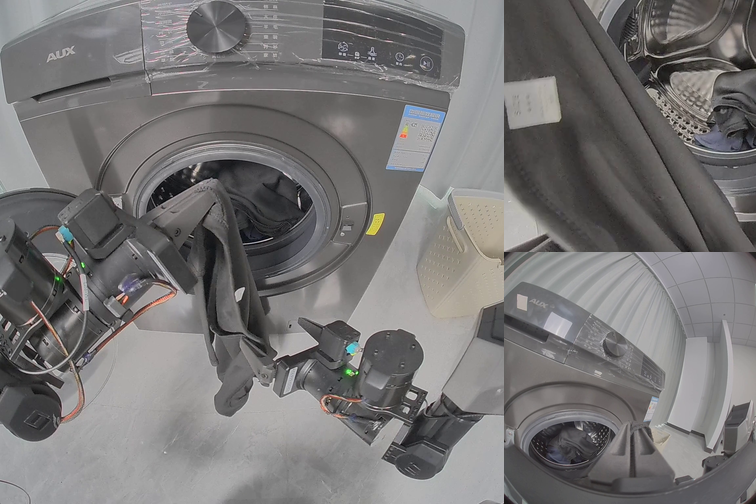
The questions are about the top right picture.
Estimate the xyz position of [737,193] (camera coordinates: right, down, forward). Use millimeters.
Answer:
(159, 103, 284)

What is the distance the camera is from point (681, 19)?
1.541ft

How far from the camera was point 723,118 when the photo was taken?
362 mm

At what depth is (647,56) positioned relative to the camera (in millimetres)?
583

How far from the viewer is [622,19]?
261 millimetres

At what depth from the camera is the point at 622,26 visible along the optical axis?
27.6 centimetres

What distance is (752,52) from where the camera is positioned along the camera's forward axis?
39.4 cm

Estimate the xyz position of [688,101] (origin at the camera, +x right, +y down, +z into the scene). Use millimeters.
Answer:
(160, -69, 568)

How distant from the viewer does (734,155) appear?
328mm

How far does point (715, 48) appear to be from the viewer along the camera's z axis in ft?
1.48

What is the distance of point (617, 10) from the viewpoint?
0.779 ft
